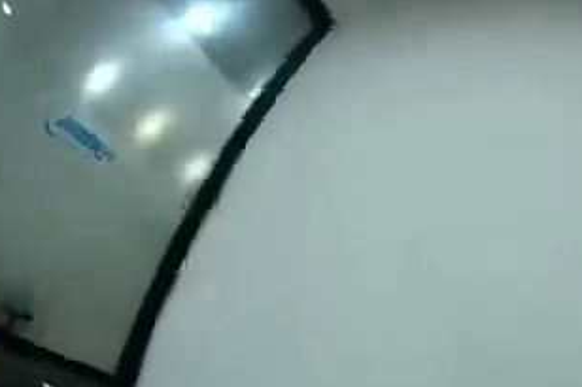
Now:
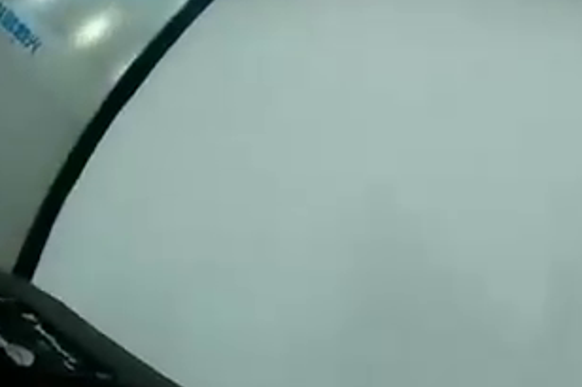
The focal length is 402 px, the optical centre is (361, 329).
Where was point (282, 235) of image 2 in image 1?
[399, 353]
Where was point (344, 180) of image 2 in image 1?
[452, 293]
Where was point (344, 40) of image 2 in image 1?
[423, 139]
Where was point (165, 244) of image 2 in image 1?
[277, 363]
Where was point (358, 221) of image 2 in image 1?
[471, 335]
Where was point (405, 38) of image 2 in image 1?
[481, 131]
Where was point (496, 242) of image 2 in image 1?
out of view
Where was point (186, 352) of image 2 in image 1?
out of view
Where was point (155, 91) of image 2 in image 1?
[238, 200]
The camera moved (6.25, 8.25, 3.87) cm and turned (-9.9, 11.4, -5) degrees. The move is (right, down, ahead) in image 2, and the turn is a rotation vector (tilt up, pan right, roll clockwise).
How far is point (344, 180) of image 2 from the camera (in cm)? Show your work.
Match in image 1: (452, 293)
Lens distortion: too large to triangulate
Depth: about 66.5 cm
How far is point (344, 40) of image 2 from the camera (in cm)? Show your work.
Match in image 1: (423, 139)
Lens distortion: too large to triangulate
Depth: about 73.9 cm
